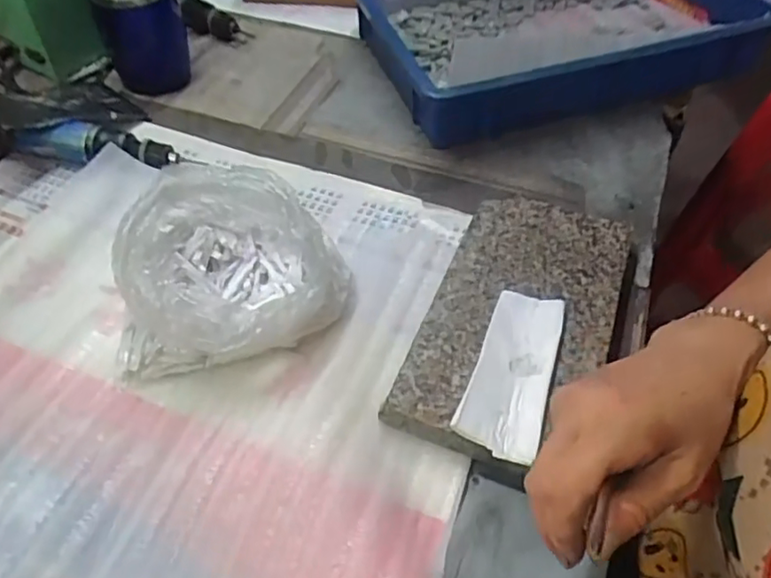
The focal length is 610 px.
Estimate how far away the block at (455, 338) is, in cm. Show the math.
Opposite edges: (581, 213), (465, 455)
Physical size ≈ 20.6 cm
Size in the image = sqrt((581 - 465)^2 + (455 - 213)^2) = 268 px
Distance from the camera = focal length * physical size / size in the image = 610 * 20.6 / 268 = 46.9 cm
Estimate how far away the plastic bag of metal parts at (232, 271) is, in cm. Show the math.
Opposite edges: (112, 270), (350, 270)
Physical size ≈ 18.0 cm
Size in the image = 350 - 112 = 238 px
Distance from the camera = focal length * physical size / size in the image = 610 * 18.0 / 238 = 46.1 cm
